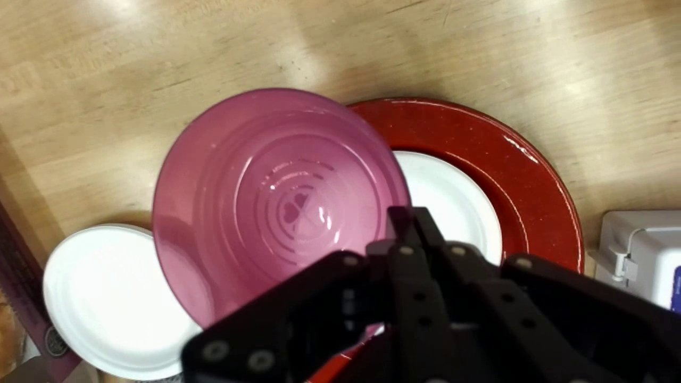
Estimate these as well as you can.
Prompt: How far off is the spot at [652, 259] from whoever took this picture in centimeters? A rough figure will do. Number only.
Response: 23

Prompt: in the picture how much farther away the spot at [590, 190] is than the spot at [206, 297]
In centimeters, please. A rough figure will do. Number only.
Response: 9

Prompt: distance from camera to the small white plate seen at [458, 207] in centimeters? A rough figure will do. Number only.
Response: 28

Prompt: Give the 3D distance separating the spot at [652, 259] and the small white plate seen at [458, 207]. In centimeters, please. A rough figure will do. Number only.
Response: 11

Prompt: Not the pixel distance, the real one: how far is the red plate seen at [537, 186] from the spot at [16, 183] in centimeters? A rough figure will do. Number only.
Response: 42

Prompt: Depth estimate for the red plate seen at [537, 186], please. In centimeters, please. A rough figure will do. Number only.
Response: 26

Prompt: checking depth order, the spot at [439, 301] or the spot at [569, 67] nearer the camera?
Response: spot at [439, 301]

